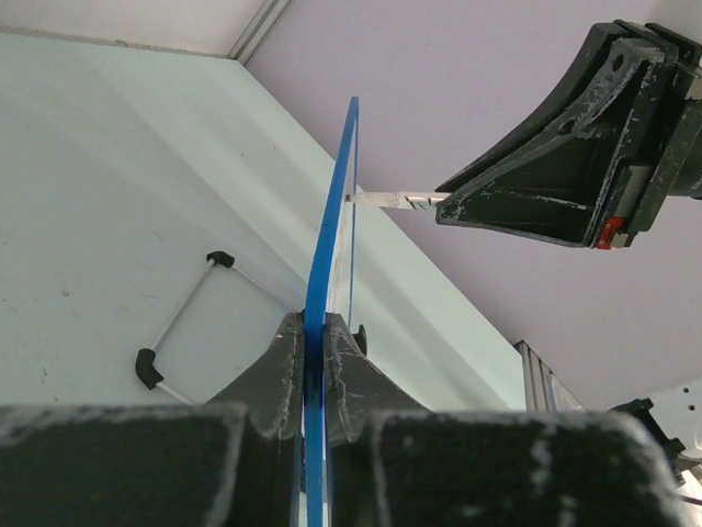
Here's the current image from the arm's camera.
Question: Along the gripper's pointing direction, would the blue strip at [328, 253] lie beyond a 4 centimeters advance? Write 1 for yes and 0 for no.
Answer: 0

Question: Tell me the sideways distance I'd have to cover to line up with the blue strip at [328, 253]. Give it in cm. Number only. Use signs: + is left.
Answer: -0.4

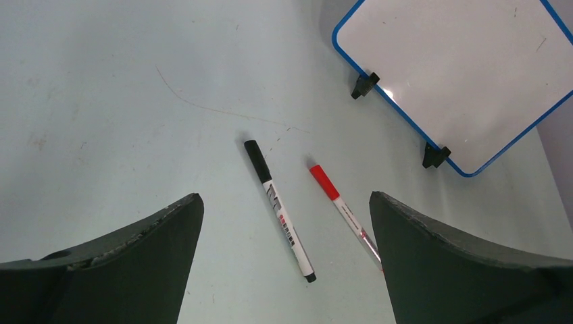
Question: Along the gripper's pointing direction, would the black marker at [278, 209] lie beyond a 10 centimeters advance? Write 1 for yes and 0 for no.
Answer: 0

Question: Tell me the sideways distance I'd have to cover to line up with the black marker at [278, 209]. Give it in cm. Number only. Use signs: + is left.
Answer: 0.8

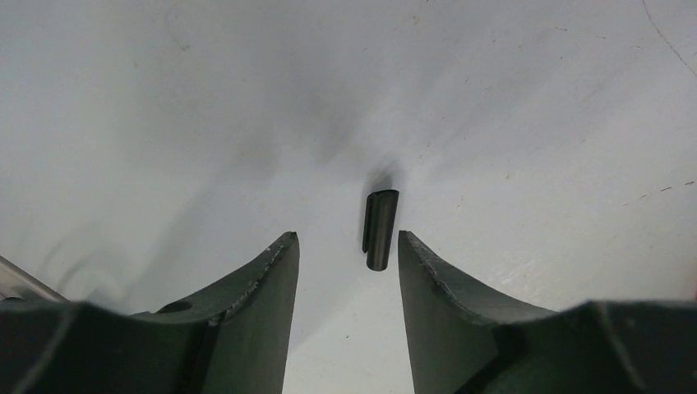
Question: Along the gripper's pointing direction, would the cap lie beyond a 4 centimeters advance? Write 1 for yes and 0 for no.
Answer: 0

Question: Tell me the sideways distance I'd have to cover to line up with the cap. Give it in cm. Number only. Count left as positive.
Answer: -1.6

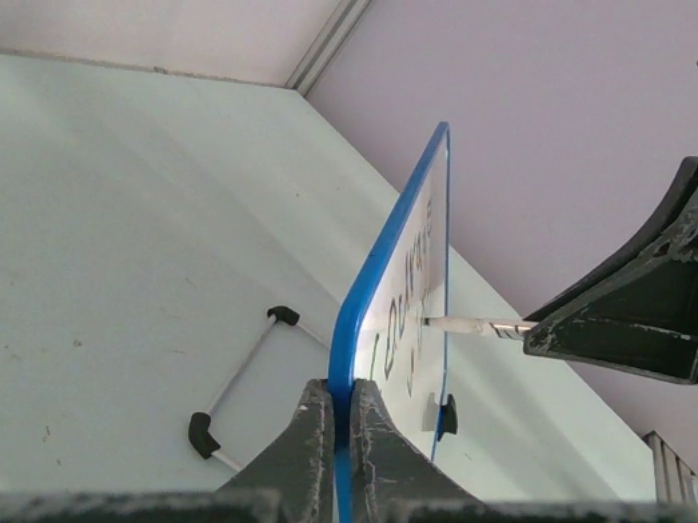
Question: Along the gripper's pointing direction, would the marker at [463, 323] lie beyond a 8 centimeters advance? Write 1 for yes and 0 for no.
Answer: 1

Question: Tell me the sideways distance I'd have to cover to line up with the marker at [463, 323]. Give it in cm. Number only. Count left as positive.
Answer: -6.2

